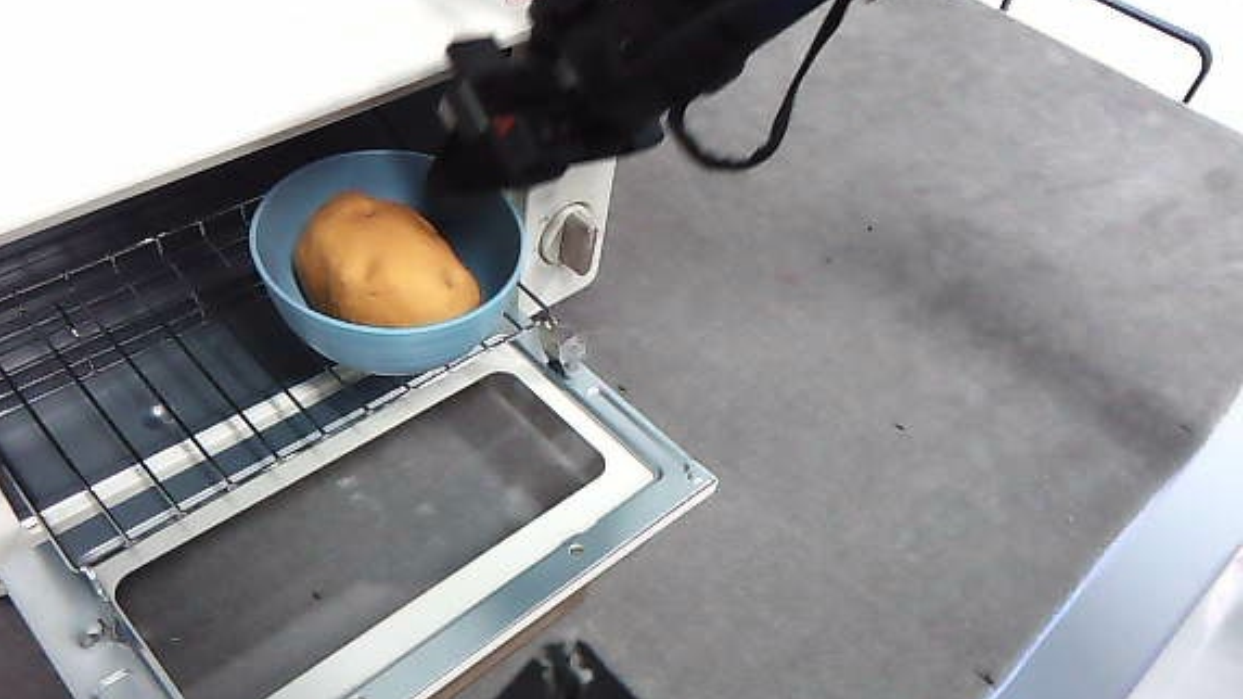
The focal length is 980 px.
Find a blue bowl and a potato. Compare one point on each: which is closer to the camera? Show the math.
Blue bowl: pixel (484, 226), depth: about 47.9 cm
Potato: pixel (372, 263), depth: about 43.3 cm
Compare the depths: 43.3 < 47.9
Closer: potato
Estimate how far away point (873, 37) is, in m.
0.866
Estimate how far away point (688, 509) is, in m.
0.482
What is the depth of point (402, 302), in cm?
43.3
